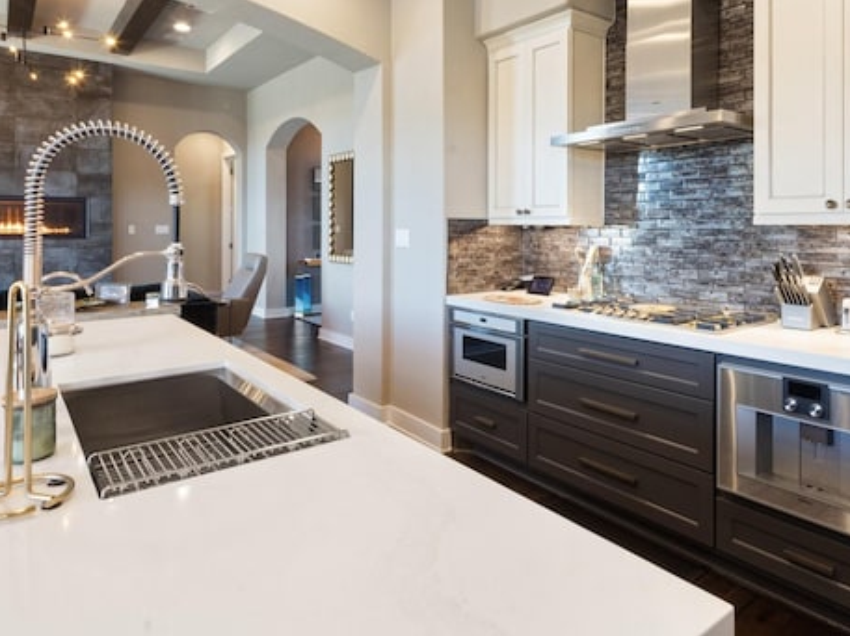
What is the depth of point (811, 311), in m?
2.295
